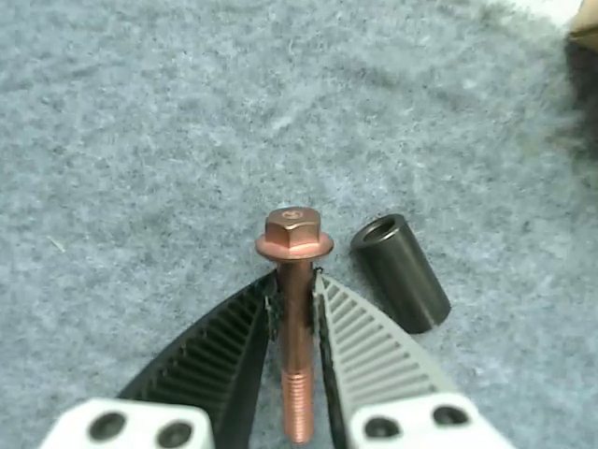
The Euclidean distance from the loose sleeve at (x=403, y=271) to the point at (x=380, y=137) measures four centimetres.
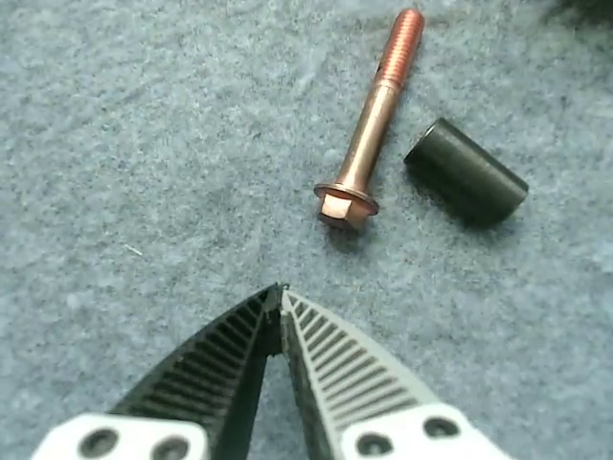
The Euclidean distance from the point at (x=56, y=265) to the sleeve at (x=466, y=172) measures thirteen centimetres.
